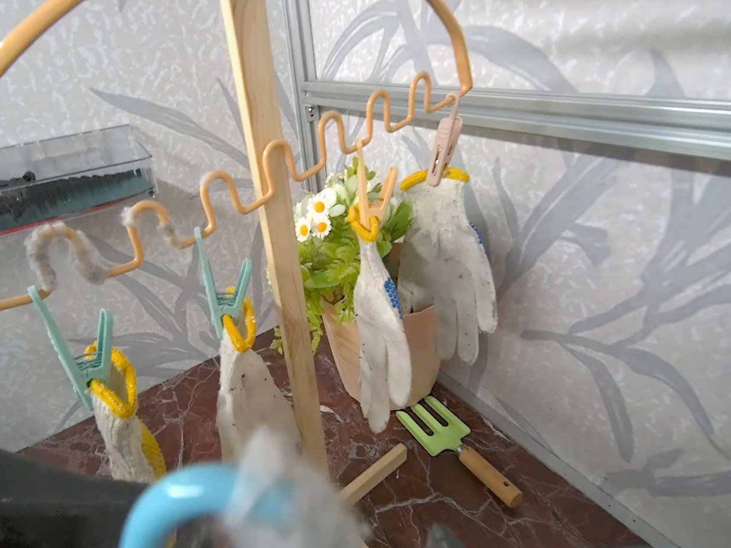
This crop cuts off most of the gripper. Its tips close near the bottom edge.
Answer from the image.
### How far must the end effector move forward until its tips are level with the mint green clip seen at (85, 368)?
5.0 inches

### Sideways adjustment for the mint green clip seen at (85, 368)?
5.2 inches to the left

### wrist camera vertical offset from the tool axis to the pink clothespin seen at (450, 128)
2.6 inches up

### Relative to my fingertips, how far to the side is the pink clothespin seen at (450, 128)?
4.7 inches to the right

### How far sideways must you move the gripper to be aligned with the glove seen at (446, 268)?
5.5 inches to the right

### How far does the TCP still need to travel forward to reach the level of the pink clothespin seen at (450, 128)?
12.9 inches

### How far from the camera would you say the glove seen at (446, 268) is?
17.0 inches

